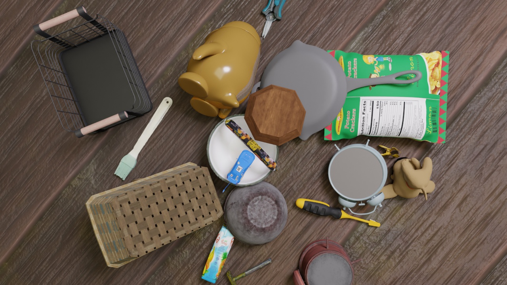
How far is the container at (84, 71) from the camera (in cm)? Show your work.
Edge pixels: (64, 13), (110, 127)
Real span ≈ 26.5 cm
Span in the image = sqrt((110 - 64)^2 + (127 - 13)^2) = 123 px
Focal length ≈ 360 px
Distance from the camera = focal length * real span / span in the image = 360 * 26.5 / 123 = 77.6 cm
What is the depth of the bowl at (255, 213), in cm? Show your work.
Edge pixels: (224, 213), (287, 213)
Real span ≈ 13.7 cm
Span in the image = 287 - 224 = 63 px
Distance from the camera = focal length * real span / span in the image = 360 * 13.7 / 63 = 78.3 cm
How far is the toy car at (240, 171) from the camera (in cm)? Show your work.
Edge pixels: (250, 151), (222, 192)
Real span ≈ 10.1 cm
Span in the image = sqrt((250 - 222)^2 + (192 - 151)^2) = 50 px
Distance from the camera = focal length * real span / span in the image = 360 * 10.1 / 50 = 72.7 cm
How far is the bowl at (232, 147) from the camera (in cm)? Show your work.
Edge pixels: (213, 128), (265, 178)
Real span ≈ 15.9 cm
Span in the image = sqrt((265 - 213)^2 + (178 - 128)^2) = 72 px
Distance from the camera = focal length * real span / span in the image = 360 * 15.9 / 72 = 79.5 cm
